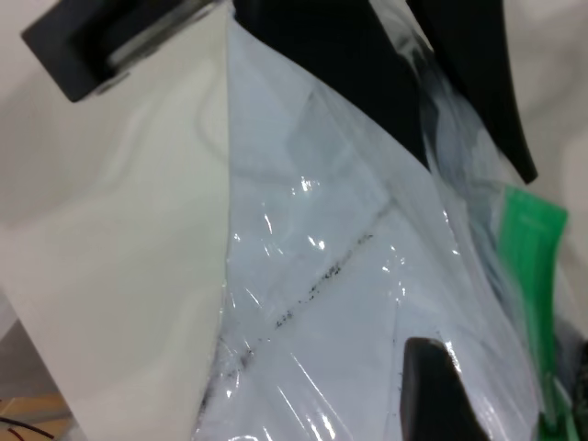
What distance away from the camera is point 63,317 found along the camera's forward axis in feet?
1.240

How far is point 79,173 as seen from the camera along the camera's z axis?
39.2 cm

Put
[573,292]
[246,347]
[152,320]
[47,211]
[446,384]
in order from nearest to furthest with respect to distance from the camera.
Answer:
1. [446,384]
2. [573,292]
3. [246,347]
4. [152,320]
5. [47,211]

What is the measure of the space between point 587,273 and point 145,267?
244mm

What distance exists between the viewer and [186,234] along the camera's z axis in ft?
1.119

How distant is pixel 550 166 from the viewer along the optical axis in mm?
253

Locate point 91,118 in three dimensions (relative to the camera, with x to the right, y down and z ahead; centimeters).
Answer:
(-13.8, -7.5, 39.3)

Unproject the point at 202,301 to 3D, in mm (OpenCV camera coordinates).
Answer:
(-51, 45, 329)

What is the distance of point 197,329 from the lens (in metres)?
0.328

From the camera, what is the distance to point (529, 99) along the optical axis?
26.1 centimetres

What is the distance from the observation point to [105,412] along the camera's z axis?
1.147 feet

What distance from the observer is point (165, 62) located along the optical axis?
14.53 inches

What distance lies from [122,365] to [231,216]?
118mm

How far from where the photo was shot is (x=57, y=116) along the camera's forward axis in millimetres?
410

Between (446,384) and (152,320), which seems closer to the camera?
(446,384)

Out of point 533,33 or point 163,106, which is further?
point 163,106

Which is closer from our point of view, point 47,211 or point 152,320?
point 152,320

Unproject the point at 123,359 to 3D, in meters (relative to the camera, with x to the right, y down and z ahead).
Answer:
(-0.103, 0.084, 0.349)

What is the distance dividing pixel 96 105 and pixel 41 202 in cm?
8.1

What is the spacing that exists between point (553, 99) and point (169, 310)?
0.236 meters

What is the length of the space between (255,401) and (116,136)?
0.201 m

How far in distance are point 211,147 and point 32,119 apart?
0.168m

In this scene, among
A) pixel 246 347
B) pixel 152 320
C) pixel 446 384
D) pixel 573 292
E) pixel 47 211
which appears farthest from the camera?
pixel 47 211
